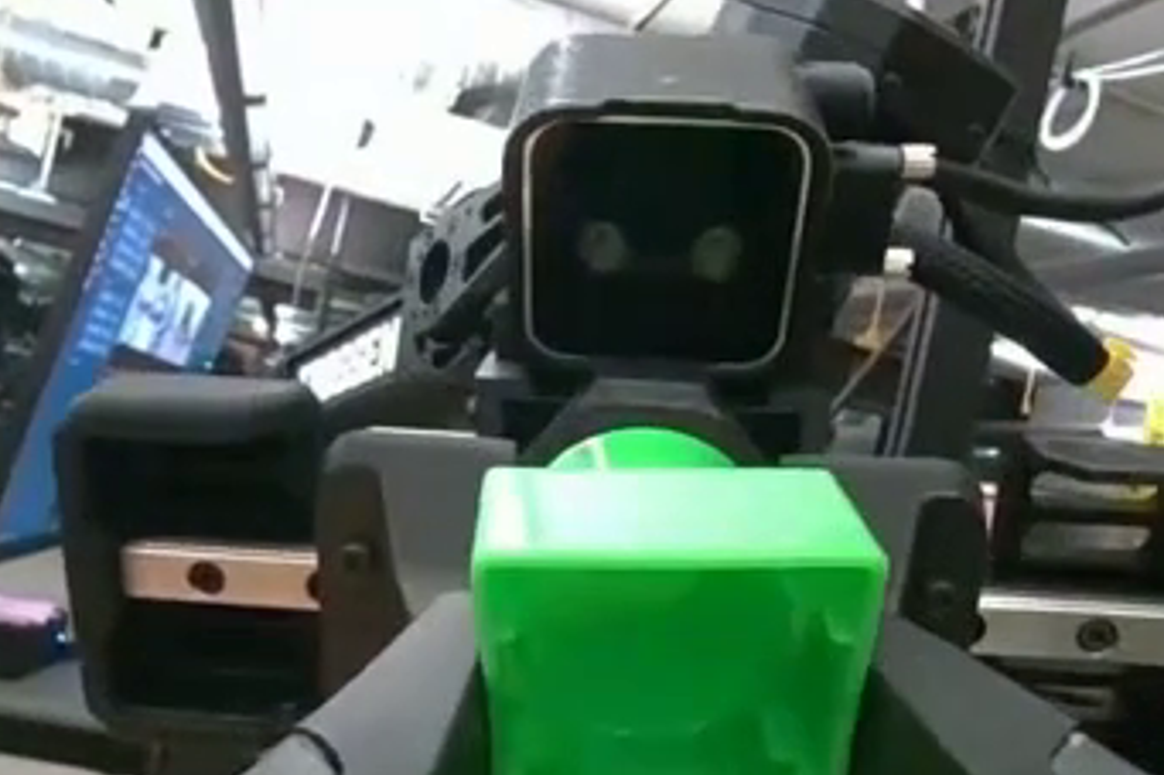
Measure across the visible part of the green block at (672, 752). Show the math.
Real span ≈ 2.8 cm
Edges: (493, 752), (848, 752)
Span in pixels = 848 - 493 = 355 px
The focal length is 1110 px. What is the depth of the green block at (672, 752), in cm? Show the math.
Depth = focal length × real span / span in pixels = 1110 × 2.8 / 355 = 8.8 cm
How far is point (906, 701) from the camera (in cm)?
8.0
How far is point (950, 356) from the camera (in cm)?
59.6
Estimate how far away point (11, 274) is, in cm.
108.5
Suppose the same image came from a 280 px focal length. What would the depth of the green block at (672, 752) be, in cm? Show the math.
Depth = focal length × real span / span in pixels = 280 × 2.8 / 355 = 2.2 cm
